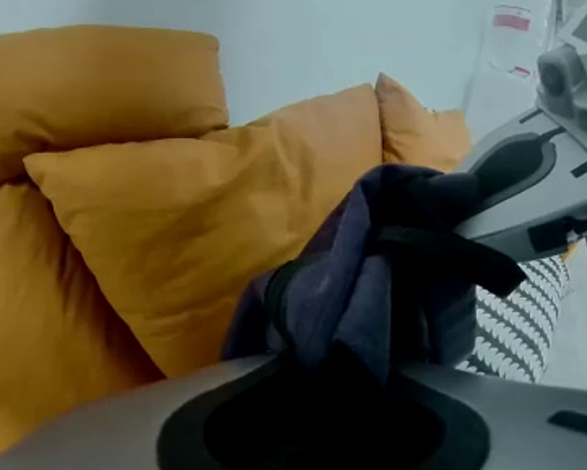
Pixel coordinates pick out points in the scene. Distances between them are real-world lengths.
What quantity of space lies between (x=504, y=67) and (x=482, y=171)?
1291 millimetres

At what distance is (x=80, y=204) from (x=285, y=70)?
0.410m

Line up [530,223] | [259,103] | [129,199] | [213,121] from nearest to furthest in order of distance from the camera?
[530,223], [129,199], [213,121], [259,103]

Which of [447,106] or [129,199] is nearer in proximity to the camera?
[129,199]

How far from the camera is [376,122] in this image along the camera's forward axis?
41.0 centimetres

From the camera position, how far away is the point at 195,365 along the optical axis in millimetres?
266

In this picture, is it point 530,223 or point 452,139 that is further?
point 452,139

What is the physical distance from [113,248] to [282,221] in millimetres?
181

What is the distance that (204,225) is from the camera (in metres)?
0.235

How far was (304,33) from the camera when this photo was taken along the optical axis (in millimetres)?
395

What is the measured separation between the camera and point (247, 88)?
398 mm

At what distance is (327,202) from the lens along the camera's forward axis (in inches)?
13.16

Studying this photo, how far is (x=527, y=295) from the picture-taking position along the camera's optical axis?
1.399ft

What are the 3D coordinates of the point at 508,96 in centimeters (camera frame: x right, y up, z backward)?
(94.6, 62.3, -77.8)

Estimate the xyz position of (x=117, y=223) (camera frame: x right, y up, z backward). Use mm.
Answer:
(-157, 10, -196)

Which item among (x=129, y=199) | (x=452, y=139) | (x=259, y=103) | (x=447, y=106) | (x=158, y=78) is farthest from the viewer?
(x=447, y=106)

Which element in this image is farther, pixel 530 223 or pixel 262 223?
pixel 262 223

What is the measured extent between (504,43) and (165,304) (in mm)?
1516

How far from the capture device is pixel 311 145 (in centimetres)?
31.0

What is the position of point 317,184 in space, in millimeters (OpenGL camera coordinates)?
(32, 67, -319)

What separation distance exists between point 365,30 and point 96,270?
0.681 metres

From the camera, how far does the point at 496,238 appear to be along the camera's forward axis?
0.093 meters

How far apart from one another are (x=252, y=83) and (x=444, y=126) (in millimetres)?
523
